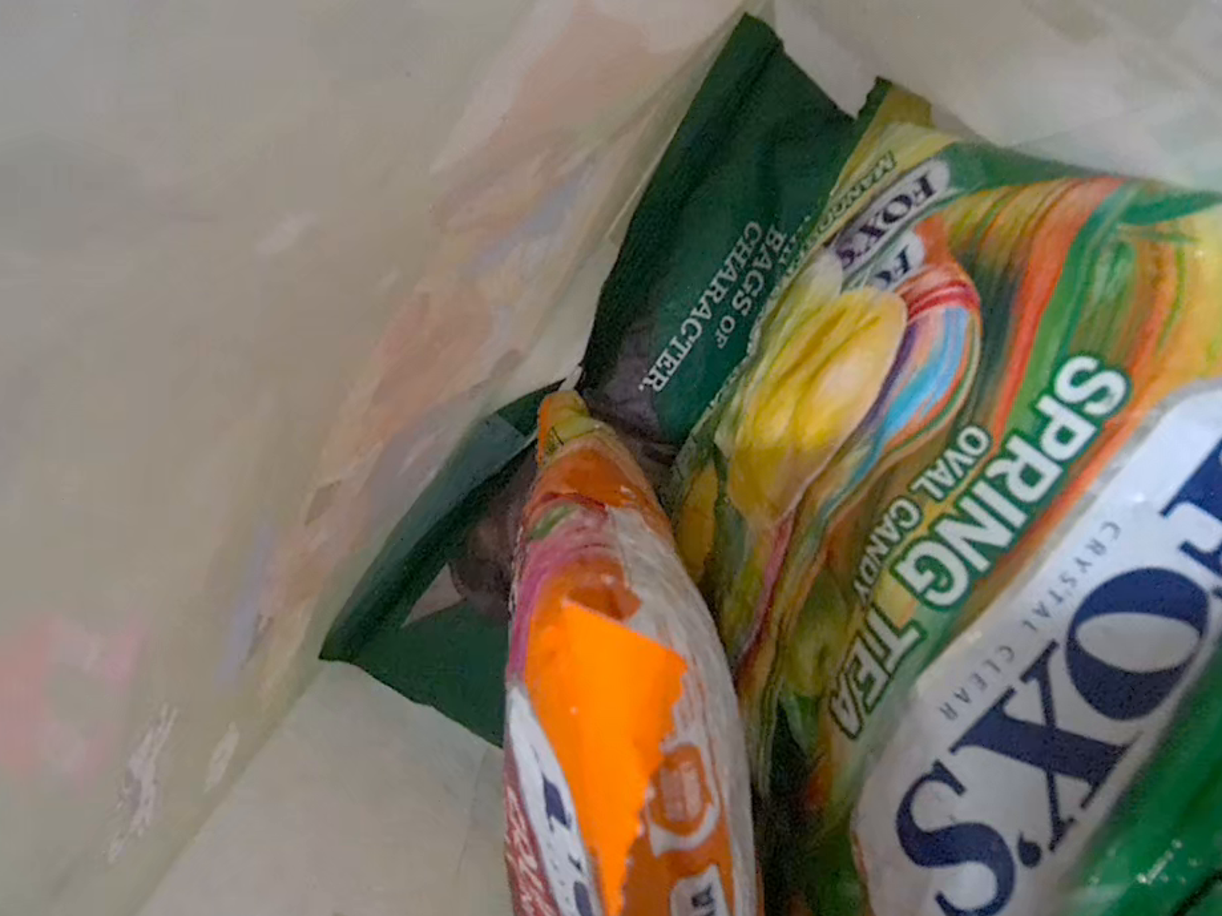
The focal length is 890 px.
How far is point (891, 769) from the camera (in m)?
0.135
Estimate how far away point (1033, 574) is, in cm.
12.8
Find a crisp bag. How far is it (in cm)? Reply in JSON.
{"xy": [621, 727], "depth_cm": 11.2}
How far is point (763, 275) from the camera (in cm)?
19.8
